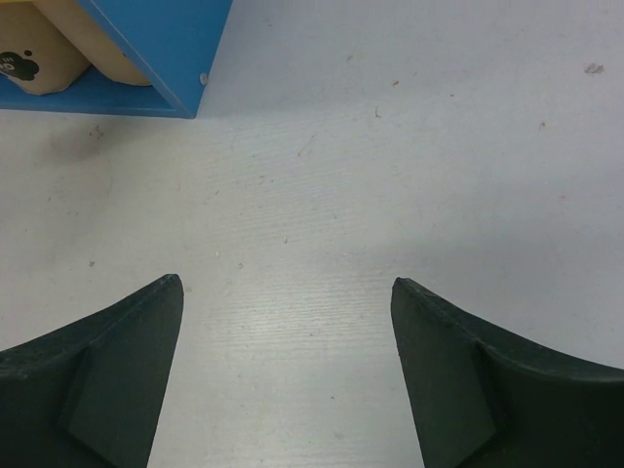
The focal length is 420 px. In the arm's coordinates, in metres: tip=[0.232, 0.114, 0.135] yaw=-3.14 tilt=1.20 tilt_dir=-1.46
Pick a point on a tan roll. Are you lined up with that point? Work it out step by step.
Tan roll: at (115, 67)
Spot straight below the gripper: (346, 324)
Gap right in the picture: about -0.181 m
Gap up in the picture: about 0.212 m
Picture right, in the arm's axes = (cos(yaw), sin(yaw)) = (cos(-3.14), sin(-3.14)) = (-1.000, -0.002)
Picture up, in the arm's axes = (-sin(yaw), cos(yaw)) = (0.002, -1.000)
Move = gap right * picture right + gap up * picture up = -0.181 * (-1.000, -0.002) + 0.212 * (0.002, -1.000) = (0.181, -0.212) m
Goal = tip + move = (0.232, 0.114) + (0.181, -0.212) = (0.413, -0.098) m
Length of the move = sqrt(0.181^2 + (-0.212)^2) = 0.279 m
Lined up (within 0.02 m)? 0.279 >= 0.02, so no
